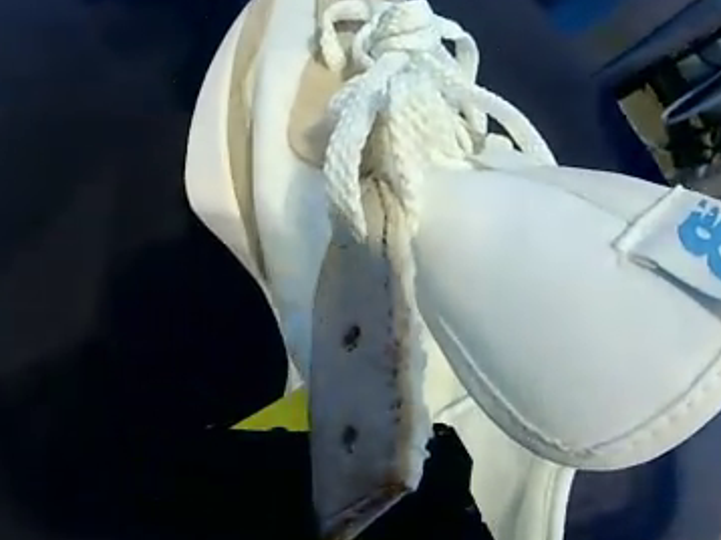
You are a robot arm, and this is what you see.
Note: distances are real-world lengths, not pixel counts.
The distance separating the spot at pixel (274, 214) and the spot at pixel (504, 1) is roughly 39 cm.
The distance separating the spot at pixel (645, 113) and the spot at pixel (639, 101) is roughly 7 cm.
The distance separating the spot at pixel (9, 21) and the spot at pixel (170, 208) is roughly 21 cm.
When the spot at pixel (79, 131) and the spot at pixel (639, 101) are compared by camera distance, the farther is the spot at pixel (639, 101).
